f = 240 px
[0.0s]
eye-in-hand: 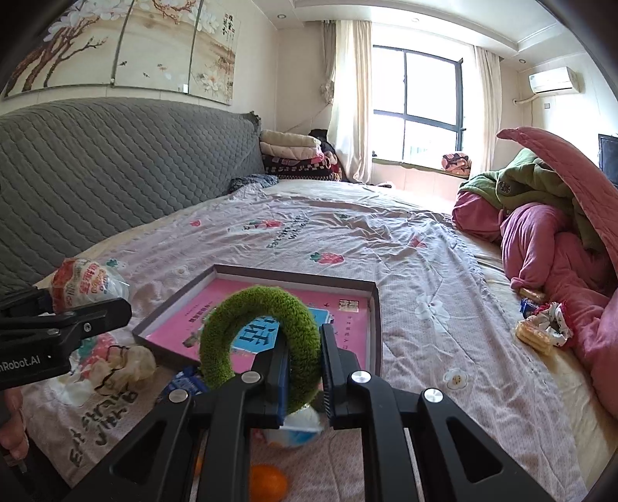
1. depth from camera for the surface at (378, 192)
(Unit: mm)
around 1396 millimetres
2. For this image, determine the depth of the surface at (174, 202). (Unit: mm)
around 944 millimetres
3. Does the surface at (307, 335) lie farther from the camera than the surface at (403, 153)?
no
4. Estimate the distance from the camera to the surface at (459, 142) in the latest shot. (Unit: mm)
around 2614 millimetres
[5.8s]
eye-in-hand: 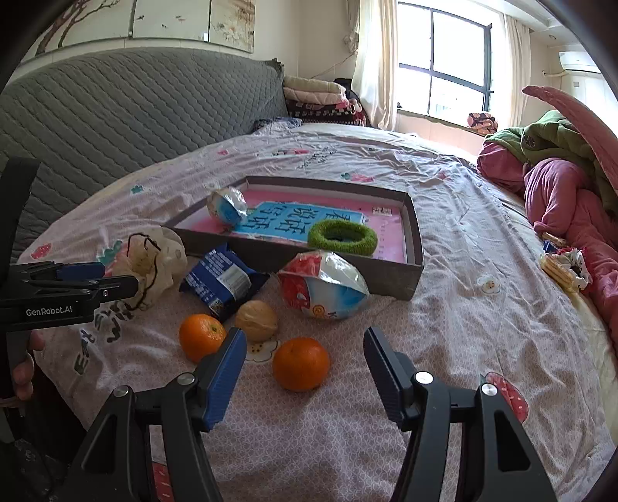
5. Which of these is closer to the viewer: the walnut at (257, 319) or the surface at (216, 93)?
the walnut at (257, 319)
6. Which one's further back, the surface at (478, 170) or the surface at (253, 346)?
the surface at (478, 170)
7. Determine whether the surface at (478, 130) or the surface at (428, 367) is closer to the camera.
the surface at (428, 367)
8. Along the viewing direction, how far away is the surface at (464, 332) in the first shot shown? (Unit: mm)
around 306 millimetres
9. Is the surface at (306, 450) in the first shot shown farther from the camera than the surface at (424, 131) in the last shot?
no
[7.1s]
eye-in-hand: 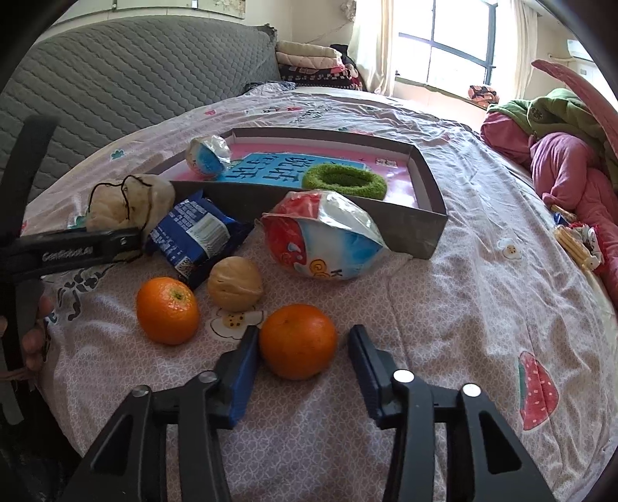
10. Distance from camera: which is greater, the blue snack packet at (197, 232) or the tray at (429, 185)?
the tray
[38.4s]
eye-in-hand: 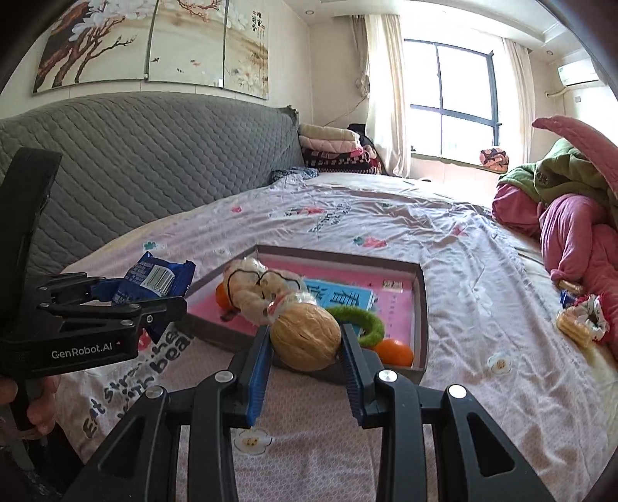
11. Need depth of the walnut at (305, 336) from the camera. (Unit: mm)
around 100 millimetres
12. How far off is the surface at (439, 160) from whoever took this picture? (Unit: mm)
around 2280 millimetres
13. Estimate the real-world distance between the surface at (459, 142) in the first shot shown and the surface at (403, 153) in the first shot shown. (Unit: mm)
around 959 millimetres
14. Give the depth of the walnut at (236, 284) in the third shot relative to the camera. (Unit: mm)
around 125 millimetres
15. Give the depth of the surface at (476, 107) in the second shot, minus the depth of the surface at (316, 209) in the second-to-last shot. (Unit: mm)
1988 millimetres
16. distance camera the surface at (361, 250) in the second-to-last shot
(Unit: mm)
around 121 millimetres
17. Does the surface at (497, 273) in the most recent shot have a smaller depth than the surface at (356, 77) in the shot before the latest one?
yes
